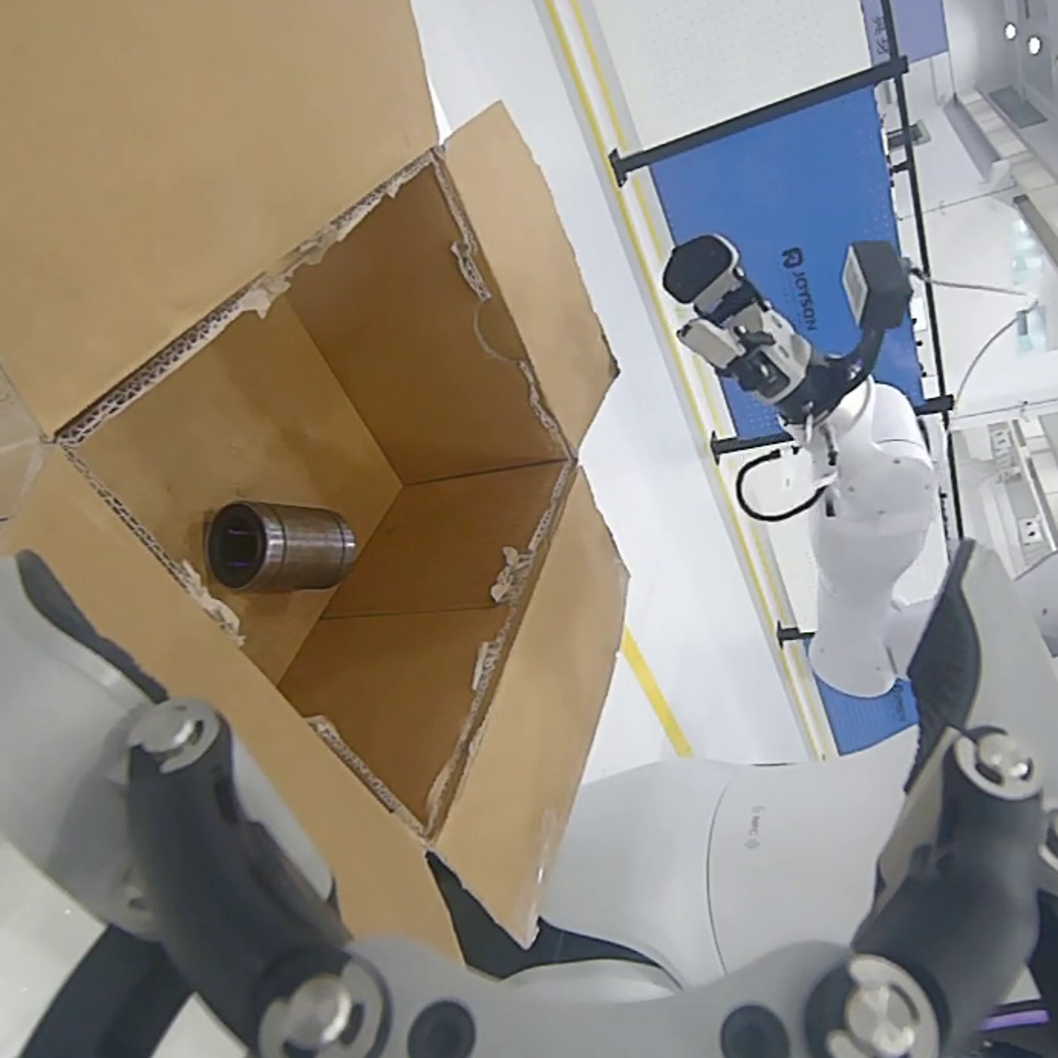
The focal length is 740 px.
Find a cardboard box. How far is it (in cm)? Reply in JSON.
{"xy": [152, 130], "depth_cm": 21.6}
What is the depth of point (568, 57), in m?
2.816
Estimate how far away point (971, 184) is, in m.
6.515
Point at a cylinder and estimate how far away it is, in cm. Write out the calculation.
Location: (254, 545)
Edges: (205, 546), (357, 546)
Size in pixels = 357 − 205 = 152 px
Actual size ≈ 8.4 cm
Depth = focal length × actual size ÷ size in pixels = 740 × 8.4 ÷ 152 = 40.9 cm
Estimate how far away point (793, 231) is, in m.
2.940
